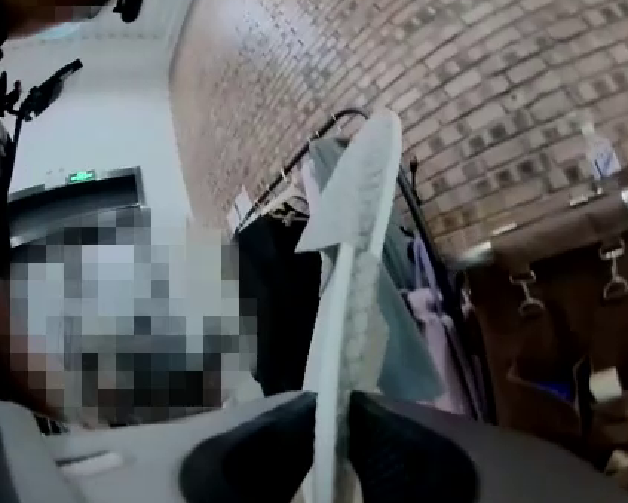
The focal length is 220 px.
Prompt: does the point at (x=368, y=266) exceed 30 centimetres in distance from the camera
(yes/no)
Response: no

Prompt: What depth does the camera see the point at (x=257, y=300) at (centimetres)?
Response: It's roughly 71.2 centimetres from the lens.

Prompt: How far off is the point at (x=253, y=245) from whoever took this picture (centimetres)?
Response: About 75.0 centimetres from the camera.

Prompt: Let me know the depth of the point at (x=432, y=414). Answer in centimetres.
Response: The point at (x=432, y=414) sits about 6.0 centimetres away.

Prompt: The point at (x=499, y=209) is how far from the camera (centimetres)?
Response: Somewhere near 51.7 centimetres.

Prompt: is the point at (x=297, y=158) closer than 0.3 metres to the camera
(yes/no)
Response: no

